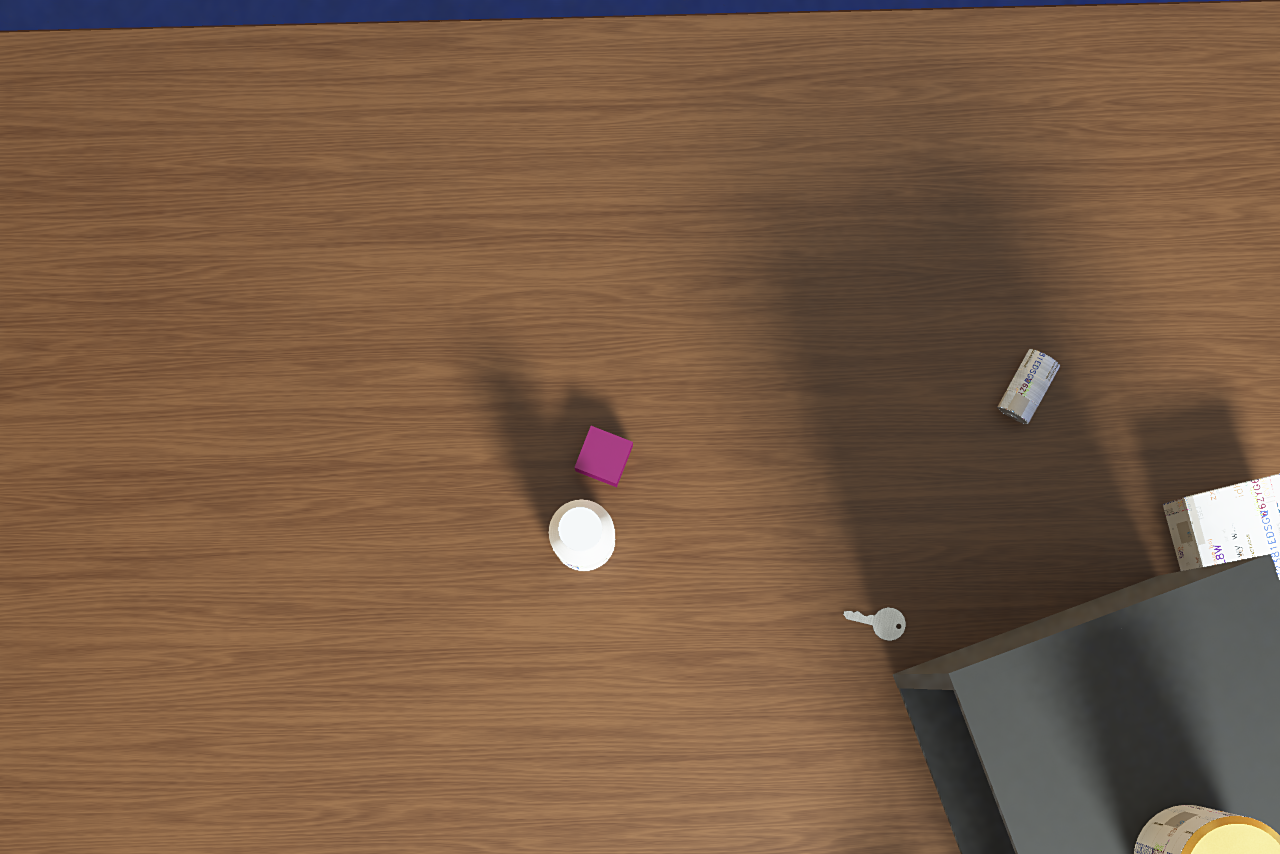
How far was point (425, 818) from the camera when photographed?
1.714m

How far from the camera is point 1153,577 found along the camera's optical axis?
173.2 centimetres

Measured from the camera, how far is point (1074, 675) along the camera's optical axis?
1419mm

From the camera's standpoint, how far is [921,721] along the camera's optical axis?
5.617 ft

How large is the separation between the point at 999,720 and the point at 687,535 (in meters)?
0.381

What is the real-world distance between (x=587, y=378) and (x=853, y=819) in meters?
0.380

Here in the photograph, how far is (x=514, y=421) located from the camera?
1746 mm

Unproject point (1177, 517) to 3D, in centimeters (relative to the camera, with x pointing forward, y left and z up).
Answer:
(170.5, -39.2, -6.6)

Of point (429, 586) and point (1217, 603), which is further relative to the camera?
point (429, 586)

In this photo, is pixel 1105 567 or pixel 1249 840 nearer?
pixel 1249 840

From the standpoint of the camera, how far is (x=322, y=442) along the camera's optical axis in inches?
68.64

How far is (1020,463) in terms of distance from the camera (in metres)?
1.743

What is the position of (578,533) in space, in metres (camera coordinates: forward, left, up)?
(1.614, 0.042, -0.074)

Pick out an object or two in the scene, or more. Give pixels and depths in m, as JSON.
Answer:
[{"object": "battery", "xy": [1028, 386], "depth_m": 1.723}, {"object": "bottle", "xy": [582, 535], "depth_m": 1.614}]

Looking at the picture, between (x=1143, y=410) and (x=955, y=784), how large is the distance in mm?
313

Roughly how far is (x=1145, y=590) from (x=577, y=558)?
0.390m

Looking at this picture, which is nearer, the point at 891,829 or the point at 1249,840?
the point at 1249,840

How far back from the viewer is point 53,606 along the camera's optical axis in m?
1.730
